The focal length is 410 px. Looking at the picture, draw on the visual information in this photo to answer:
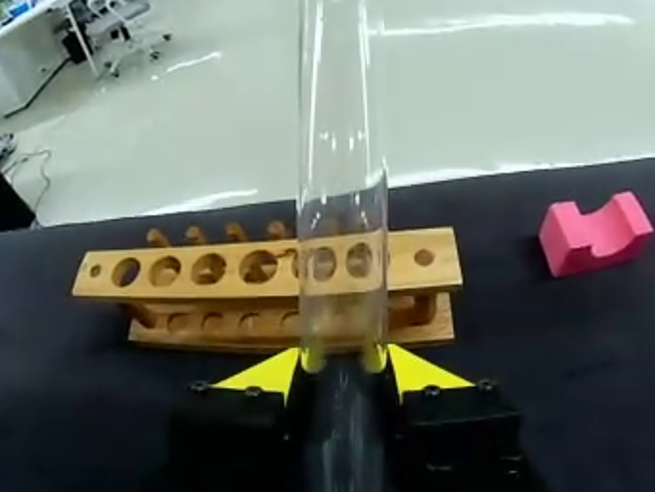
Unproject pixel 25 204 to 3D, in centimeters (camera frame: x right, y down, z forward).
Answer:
(-151.5, -15.8, 161.6)

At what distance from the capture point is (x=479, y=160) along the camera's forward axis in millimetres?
1469

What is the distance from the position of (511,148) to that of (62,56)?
389.8cm

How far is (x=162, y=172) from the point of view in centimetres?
170.8

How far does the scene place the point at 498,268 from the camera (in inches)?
11.02

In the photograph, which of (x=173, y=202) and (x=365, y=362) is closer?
(x=365, y=362)

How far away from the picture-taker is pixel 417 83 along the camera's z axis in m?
1.829

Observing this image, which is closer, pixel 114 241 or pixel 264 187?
pixel 114 241

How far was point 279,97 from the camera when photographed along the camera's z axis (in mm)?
1912

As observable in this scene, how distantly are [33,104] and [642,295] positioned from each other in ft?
12.565

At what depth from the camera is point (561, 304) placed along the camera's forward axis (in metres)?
0.252

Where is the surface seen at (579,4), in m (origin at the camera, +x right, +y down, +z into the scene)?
(1.863, -1.760, 2.193)

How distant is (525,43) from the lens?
194.6cm

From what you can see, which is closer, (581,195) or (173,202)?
(581,195)

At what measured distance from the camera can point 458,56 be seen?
6.343ft

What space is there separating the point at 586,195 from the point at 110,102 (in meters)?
2.695

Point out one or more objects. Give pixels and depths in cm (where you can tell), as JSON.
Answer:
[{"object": "tube", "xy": [342, 179]}, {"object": "pink block", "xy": [594, 235], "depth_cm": 24.9}, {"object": "rack", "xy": [248, 270], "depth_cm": 22.1}]

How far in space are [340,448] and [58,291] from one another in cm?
36.6
